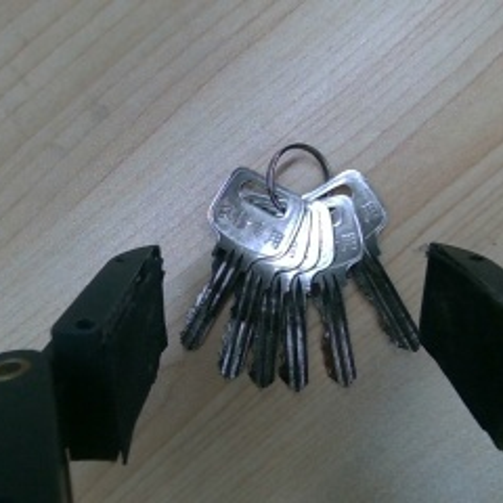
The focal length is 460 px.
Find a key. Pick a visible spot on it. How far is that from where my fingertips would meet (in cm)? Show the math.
Where the fingertips would meet: at (286, 281), depth: about 11.4 cm
Key: at (254, 233), depth: about 12.4 cm
Forward = object depth - fingertip depth = 12.4 - 11.4 = 1.0 cm
Right of the fingertips: about -0.8 cm
Down from the fingertips: about -1.2 cm
Distance = sqrt(forward^2 + right^2 + down^2) = sqrt(1.0^2 + (-0.8)^2 + (-1.2)^2) = 1.8 cm
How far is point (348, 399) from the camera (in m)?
0.127
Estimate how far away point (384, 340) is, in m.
0.127
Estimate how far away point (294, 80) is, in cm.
13.0
